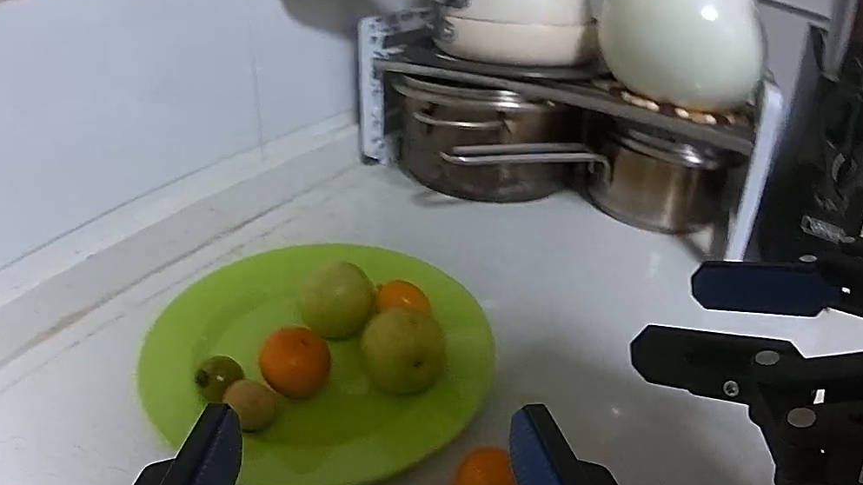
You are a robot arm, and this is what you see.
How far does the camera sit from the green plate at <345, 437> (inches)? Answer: 10.8
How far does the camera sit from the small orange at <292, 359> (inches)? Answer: 11.2
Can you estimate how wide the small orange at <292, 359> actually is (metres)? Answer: 0.040
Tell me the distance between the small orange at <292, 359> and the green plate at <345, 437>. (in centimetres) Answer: 5.1
